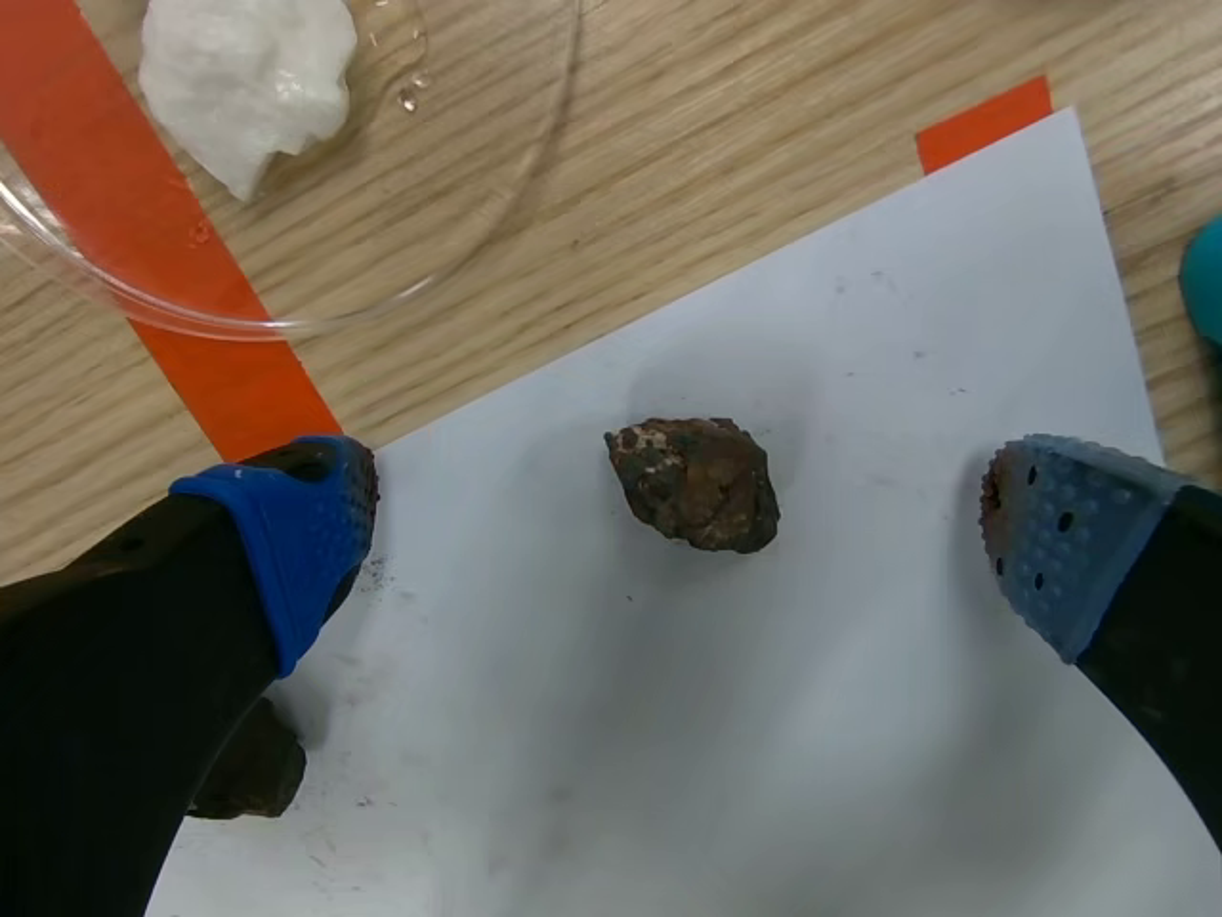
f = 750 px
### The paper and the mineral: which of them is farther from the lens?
the paper

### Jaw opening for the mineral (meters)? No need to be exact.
0.02 meters

